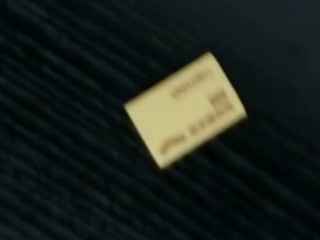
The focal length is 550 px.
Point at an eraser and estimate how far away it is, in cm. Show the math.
Pixel: (185, 108)
Endpoints: (141, 138), (229, 82)
Size in the image = sqrt((229 - 141)^2 + (138 - 82)^2) = 104 px
Actual size: about 3.5 cm
Distance from the camera = focal length * actual size / size in the image = 550 * 3.5 / 104 = 18.5 cm
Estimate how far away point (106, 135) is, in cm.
18.3
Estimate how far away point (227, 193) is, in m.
0.18
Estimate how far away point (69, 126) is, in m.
0.18
